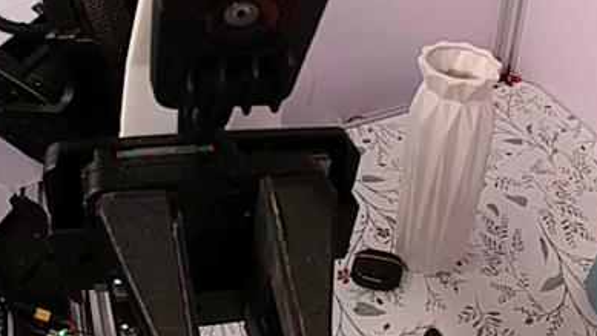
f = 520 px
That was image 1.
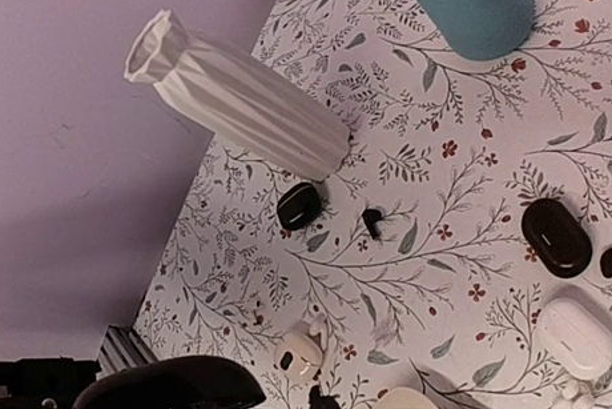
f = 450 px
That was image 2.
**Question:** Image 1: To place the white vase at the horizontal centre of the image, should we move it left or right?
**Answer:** Left

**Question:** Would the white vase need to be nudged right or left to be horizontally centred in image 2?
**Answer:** Right

